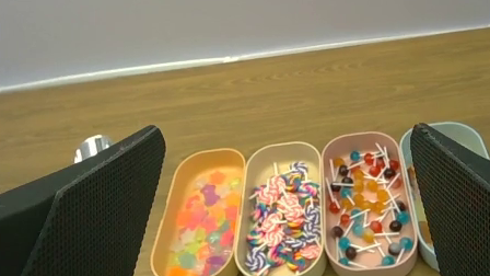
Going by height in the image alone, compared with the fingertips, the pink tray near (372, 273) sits lower.
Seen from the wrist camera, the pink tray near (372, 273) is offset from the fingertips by 0.081 metres right.
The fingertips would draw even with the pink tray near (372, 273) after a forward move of 0.051 metres.
